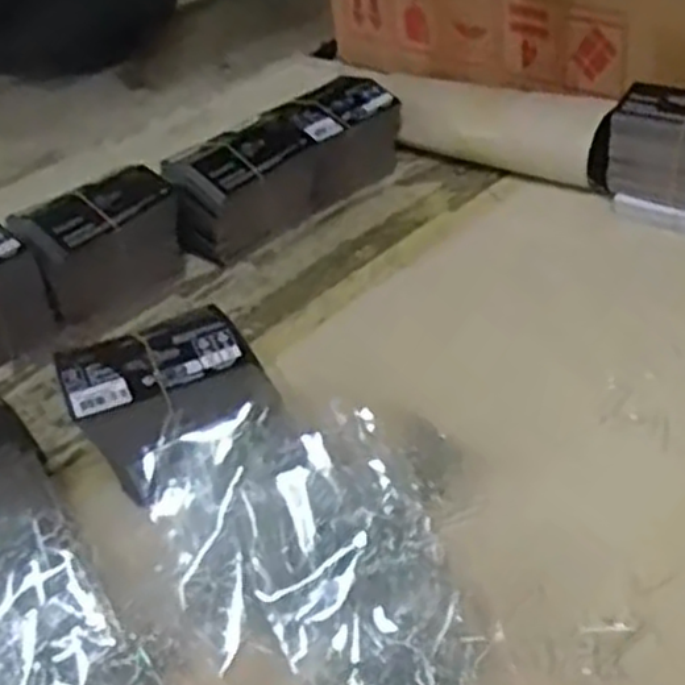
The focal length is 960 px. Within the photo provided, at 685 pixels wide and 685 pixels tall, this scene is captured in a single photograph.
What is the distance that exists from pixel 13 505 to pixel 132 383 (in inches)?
3.37

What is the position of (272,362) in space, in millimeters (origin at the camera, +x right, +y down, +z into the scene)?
(-44, 13, 610)

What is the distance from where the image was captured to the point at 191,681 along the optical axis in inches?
17.31

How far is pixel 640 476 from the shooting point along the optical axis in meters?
0.522

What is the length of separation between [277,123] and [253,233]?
88 millimetres

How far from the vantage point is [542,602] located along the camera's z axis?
17.96 inches

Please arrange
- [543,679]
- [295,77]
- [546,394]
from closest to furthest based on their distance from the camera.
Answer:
1. [543,679]
2. [546,394]
3. [295,77]

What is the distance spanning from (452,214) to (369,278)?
11.1cm

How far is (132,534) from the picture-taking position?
19.94 inches

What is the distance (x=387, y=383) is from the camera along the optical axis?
22.94 inches

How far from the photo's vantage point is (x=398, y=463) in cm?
51.6

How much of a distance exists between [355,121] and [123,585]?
1.490 feet

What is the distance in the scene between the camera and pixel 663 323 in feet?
2.045

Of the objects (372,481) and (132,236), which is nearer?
(372,481)

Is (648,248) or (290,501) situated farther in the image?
(648,248)

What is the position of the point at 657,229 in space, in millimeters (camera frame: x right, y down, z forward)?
(241, -86, 722)

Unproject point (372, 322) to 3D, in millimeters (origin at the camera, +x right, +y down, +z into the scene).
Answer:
(21, -14, 654)

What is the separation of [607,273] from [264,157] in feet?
0.888

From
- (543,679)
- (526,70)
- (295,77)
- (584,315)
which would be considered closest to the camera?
(543,679)

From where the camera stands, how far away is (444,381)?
1.934 feet

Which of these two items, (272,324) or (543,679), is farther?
(272,324)

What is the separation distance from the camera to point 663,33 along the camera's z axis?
0.808 metres

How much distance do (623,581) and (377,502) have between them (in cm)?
12.8
